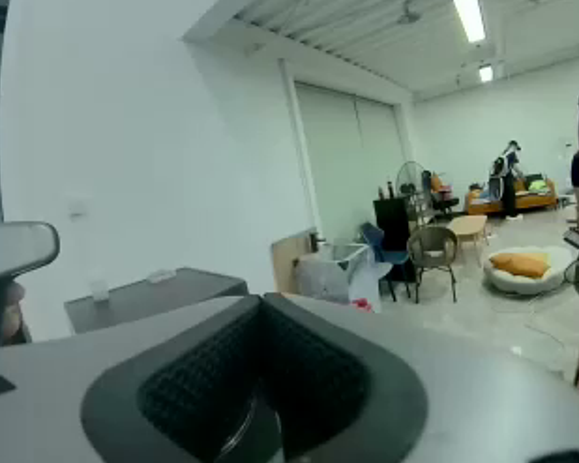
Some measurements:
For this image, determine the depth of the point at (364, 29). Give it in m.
2.38
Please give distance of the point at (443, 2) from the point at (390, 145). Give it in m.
2.95
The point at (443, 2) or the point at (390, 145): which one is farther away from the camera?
point at (390, 145)
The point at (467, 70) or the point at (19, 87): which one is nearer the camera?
point at (19, 87)
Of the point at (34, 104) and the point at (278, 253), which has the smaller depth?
point at (34, 104)
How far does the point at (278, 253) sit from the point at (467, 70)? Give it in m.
4.67
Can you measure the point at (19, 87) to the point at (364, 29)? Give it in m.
2.96
